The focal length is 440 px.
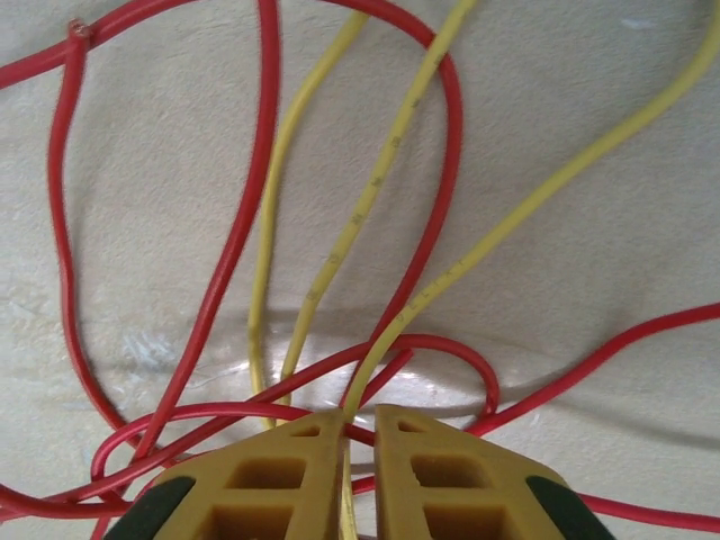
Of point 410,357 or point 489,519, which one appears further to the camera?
point 410,357

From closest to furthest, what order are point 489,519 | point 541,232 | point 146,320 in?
point 489,519, point 541,232, point 146,320

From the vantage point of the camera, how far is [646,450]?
0.104 meters

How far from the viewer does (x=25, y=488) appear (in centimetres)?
15.2

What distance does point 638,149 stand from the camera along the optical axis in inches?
3.45

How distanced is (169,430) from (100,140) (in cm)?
8.3

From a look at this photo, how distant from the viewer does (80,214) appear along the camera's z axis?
0.385 ft

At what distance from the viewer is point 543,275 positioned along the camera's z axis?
0.322ft

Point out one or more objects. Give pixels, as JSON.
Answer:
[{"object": "yellow cable", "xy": [383, 169]}]

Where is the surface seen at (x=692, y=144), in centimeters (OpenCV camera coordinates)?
(6.5, -2.4, 8.6)

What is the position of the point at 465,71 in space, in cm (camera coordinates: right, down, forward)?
(2.2, -4.0, 9.0)

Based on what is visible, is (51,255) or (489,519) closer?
(489,519)

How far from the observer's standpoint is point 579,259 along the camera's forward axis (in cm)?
9.6

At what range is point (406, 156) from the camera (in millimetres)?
97

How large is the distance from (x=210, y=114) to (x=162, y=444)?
0.320 ft

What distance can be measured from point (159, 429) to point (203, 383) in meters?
0.018

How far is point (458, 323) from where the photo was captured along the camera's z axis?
105 mm
